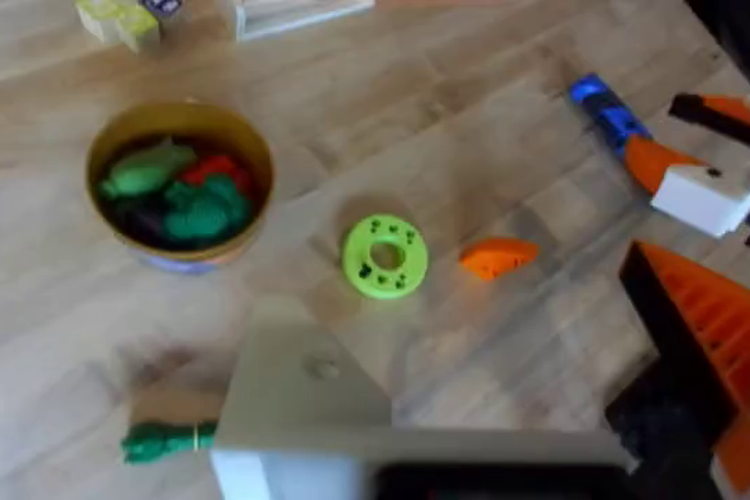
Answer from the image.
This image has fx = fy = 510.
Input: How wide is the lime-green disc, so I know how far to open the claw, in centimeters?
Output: 8.7 centimetres
